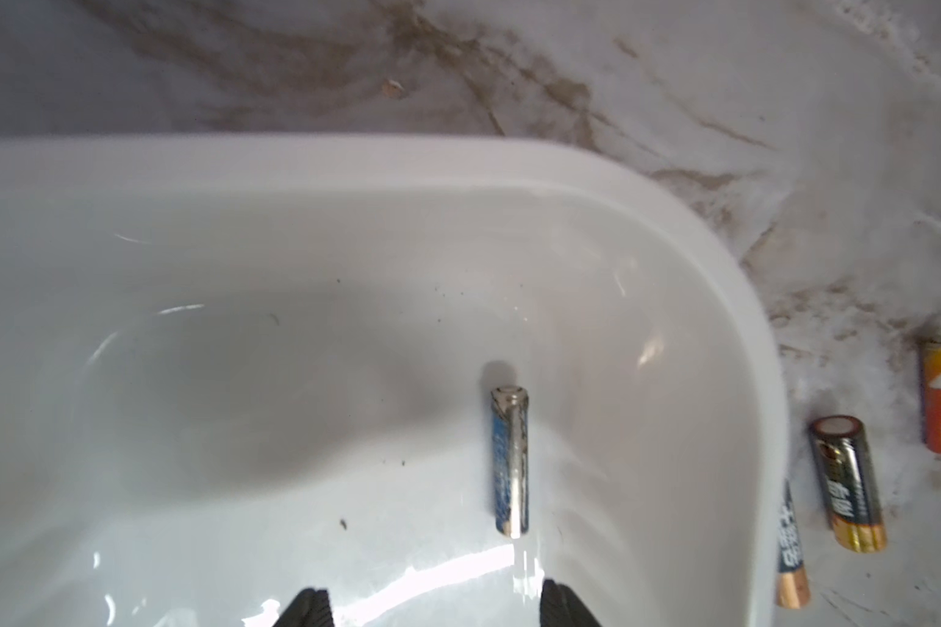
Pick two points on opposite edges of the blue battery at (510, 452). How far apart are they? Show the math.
Real size ≈ 4.7 cm
Endpoints: (509, 385), (513, 538)
Apparent size = √((513 − 509)² + (538 − 385)²) = 153 px
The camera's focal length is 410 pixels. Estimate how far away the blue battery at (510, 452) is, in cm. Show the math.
Distance from the camera = focal length × real size / apparent size = 410 × 4.7 / 153 = 12.6 cm
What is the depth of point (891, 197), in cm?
14.0
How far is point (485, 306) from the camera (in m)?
0.122
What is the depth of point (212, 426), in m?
0.112
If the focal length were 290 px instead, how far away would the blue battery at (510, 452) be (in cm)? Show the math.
Distance from the camera = focal length × real size / apparent size = 290 × 4.7 / 153 = 8.9 cm
